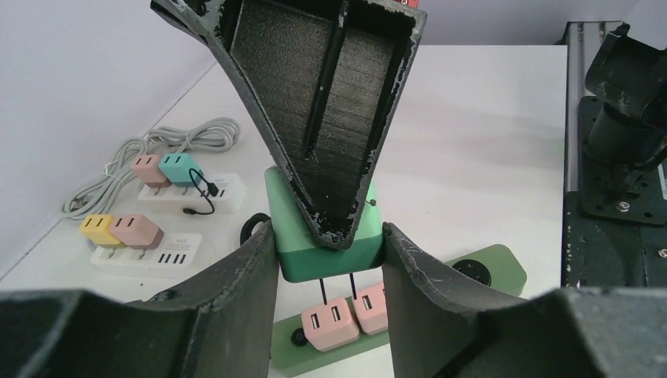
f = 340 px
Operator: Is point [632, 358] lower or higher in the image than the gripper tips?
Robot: lower
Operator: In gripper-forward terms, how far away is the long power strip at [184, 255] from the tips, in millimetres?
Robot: 118 mm
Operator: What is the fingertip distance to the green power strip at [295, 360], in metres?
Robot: 0.209 m
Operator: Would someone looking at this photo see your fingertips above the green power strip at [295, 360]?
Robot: yes
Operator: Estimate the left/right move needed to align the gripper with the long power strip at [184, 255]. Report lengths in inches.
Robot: left: 7.1 in
